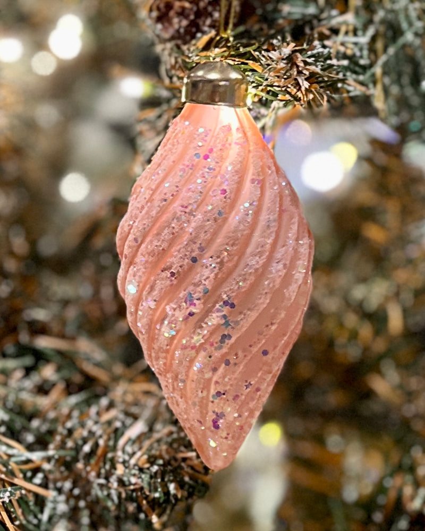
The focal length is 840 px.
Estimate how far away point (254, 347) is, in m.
0.277
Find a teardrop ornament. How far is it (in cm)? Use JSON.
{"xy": [215, 263], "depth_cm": 27.0}
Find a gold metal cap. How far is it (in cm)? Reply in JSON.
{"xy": [215, 85], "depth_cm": 27.0}
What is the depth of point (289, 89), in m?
0.275
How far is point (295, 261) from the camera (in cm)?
27.7
